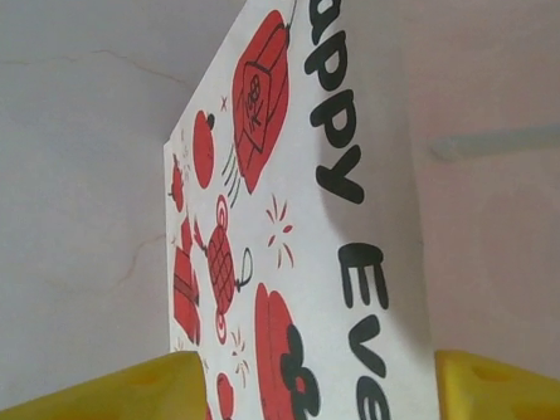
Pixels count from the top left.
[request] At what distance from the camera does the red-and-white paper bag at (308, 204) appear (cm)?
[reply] Depth: 11.9 cm.
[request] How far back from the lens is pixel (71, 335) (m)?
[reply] It's 0.302 m away.
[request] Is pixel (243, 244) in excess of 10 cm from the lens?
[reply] yes
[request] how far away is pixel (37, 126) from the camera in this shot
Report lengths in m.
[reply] Around 0.309 m.
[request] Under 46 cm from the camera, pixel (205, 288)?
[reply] yes
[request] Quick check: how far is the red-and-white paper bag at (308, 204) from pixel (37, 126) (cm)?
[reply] About 25.1 cm apart.
